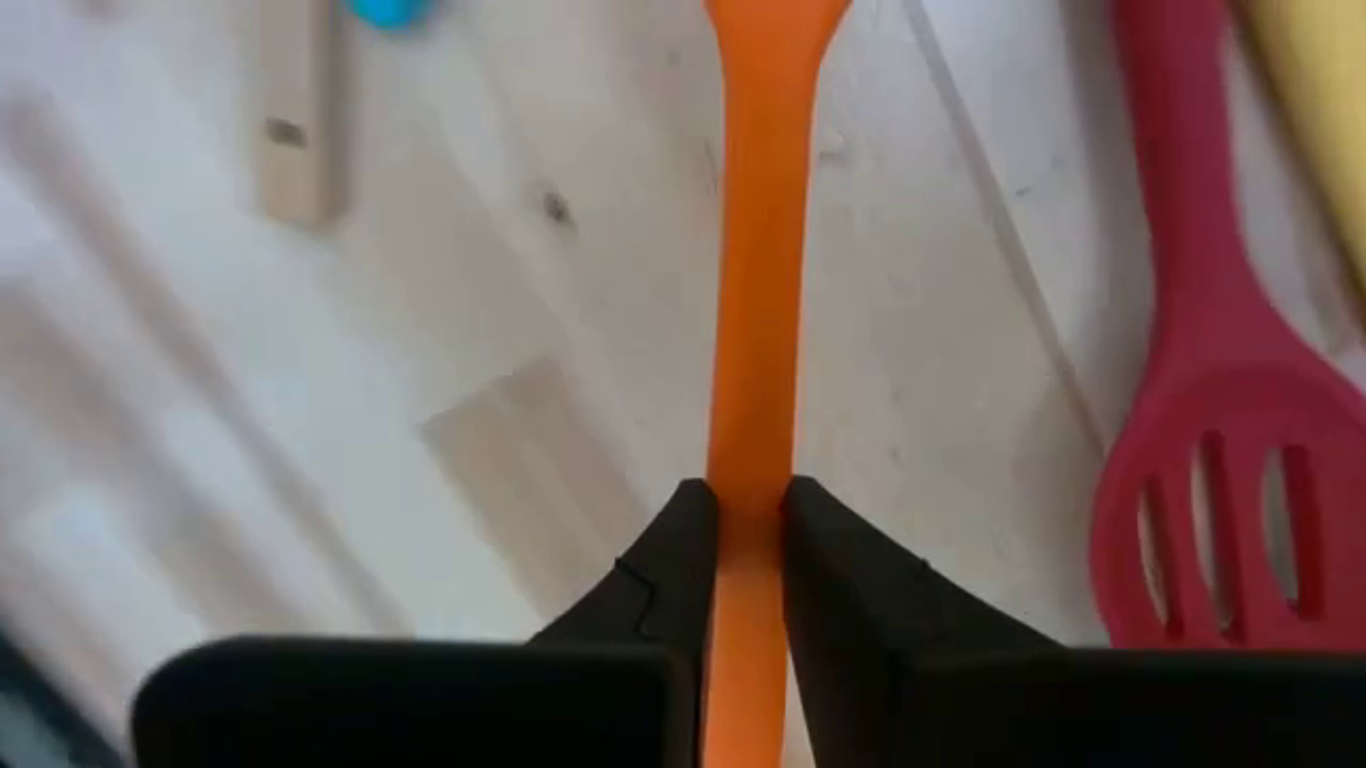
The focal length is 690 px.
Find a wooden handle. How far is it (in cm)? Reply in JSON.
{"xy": [295, 163], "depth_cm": 14.2}
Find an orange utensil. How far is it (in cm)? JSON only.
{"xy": [775, 33], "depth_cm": 8.8}
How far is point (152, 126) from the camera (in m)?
0.143
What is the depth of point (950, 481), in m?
0.148
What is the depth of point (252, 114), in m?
0.140
